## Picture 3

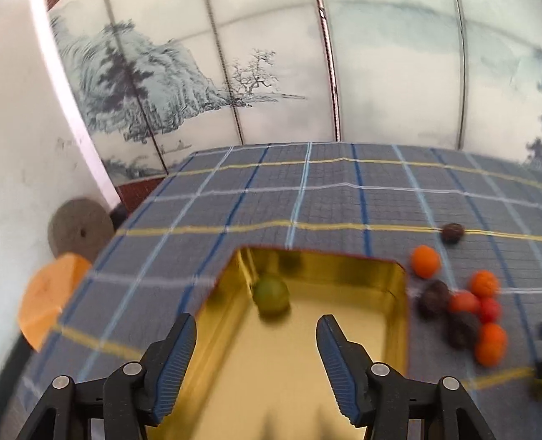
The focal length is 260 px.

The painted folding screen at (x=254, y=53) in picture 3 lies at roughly 34.1 inches from the camera.
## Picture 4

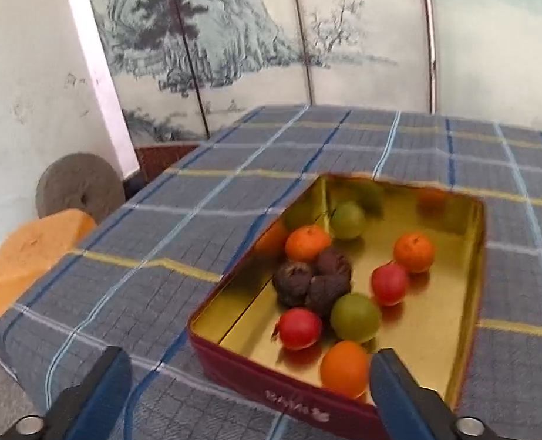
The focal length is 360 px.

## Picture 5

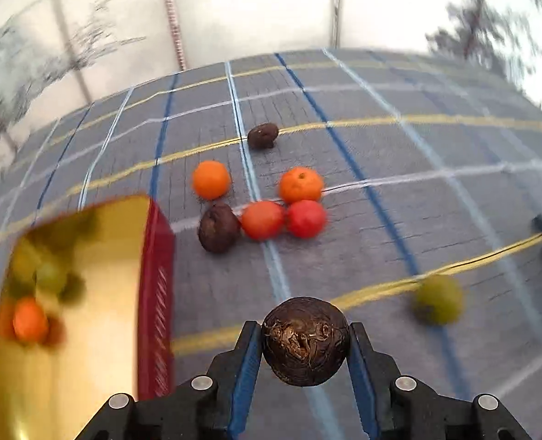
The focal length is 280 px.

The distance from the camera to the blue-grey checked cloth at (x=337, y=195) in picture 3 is 16.2 inches.
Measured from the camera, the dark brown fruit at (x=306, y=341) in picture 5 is 3.7 inches away.
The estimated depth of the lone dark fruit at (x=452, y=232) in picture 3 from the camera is 10.8 inches.
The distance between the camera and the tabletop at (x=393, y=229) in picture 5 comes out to 8.9 inches.
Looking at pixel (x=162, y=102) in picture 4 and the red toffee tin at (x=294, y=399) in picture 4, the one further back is pixel (x=162, y=102) in picture 4.
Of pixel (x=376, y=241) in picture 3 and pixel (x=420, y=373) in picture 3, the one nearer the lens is pixel (x=420, y=373) in picture 3.
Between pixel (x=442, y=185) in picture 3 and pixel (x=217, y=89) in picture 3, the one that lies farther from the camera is pixel (x=217, y=89) in picture 3.
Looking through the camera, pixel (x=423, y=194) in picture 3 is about 15.2 inches away.
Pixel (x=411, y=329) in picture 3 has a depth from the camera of 8.3 inches.
